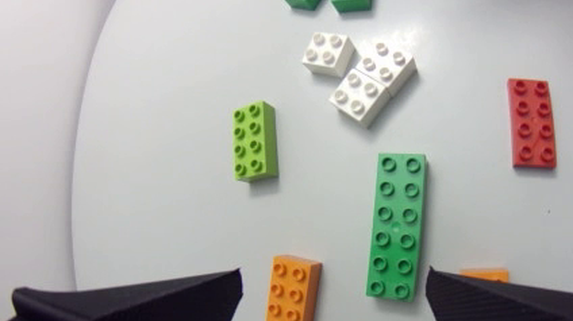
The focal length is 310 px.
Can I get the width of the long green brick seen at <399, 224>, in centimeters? 3 cm
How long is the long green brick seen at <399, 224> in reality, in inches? 4 in
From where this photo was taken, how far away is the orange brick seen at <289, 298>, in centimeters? 21 cm
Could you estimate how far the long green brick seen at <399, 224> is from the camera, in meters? 0.19 m
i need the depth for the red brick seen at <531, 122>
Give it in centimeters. 17 cm
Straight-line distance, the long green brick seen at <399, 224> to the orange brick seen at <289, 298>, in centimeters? 9 cm
